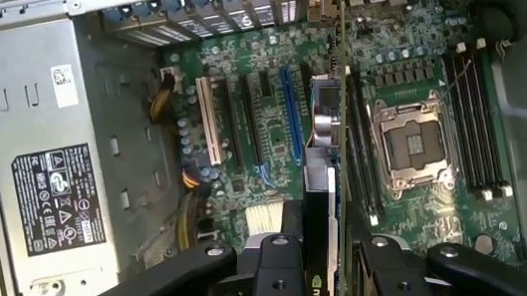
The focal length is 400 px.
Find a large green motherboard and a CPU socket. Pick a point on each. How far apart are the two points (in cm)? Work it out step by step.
Large green motherboard: pixel (397, 45), depth ~ 39.4 cm
CPU socket: pixel (410, 133), depth ~ 39.3 cm
Difference in the image plane ~ 8.9 cm
Depth difference = 39.4 - 39.3 = 0.1 cm
Total distance = sqrt(difference in the image plane**2 + depth difference**2) = sqrt(8.9**2 + 0.1**2) = 8.9 cm
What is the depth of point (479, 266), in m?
0.102
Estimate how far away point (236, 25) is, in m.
0.356
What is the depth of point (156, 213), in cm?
32.3
